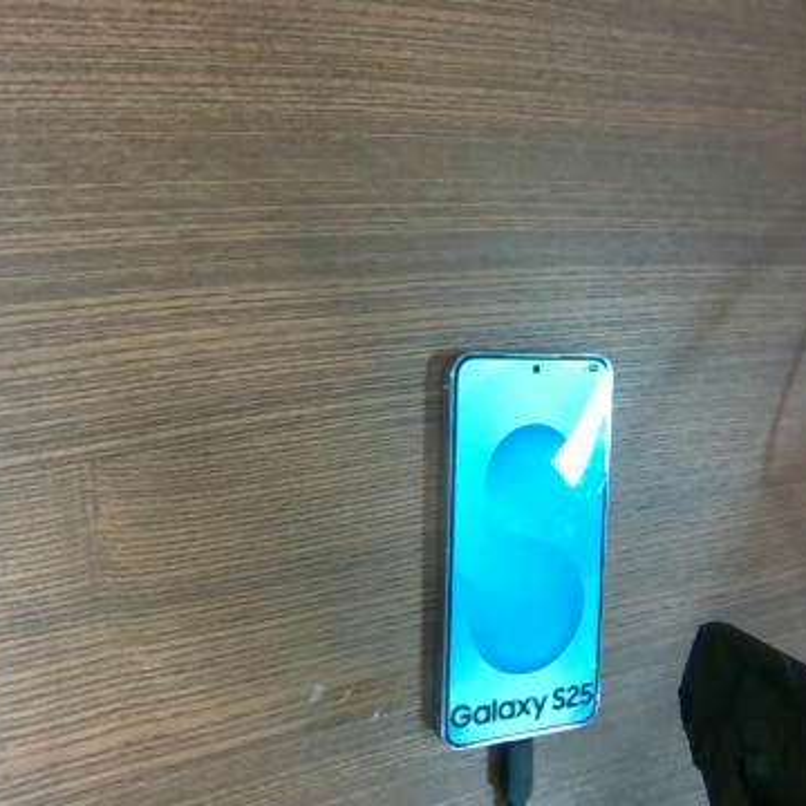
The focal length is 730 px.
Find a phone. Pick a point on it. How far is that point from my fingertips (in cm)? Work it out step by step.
Where the fingertips would meet: pixel (329, 663), depth ≈ 9.5 cm
Phone: pixel (527, 451), depth ≈ 26.8 cm
Ahead = object depth - fingertip depth = 26.8 - 9.5 = 17.3 cm
Right of the fingertips ≈ 7.1 cm
Down from the fingertips ≈ -1.7 cm
Total distance = √(ahead² + right² + down²) = √(17.3² + 7.1² + (-1.7)²) = 18.8 cm
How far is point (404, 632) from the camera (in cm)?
26.3
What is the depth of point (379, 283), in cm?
25.2
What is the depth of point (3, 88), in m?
0.207
